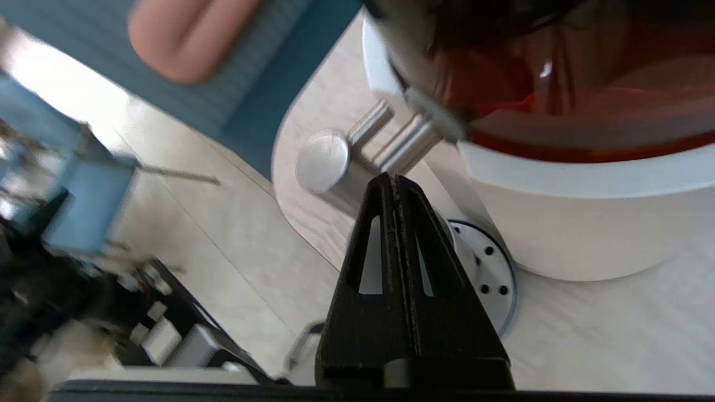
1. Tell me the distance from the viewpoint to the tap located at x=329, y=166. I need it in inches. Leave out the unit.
5.4
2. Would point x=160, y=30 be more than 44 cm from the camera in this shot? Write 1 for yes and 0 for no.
1
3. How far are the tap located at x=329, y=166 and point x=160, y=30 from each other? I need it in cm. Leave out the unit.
99.0
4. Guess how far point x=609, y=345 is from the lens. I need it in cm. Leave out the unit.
28.1
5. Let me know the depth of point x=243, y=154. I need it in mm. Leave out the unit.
1052
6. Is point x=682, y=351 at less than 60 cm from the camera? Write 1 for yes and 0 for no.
1
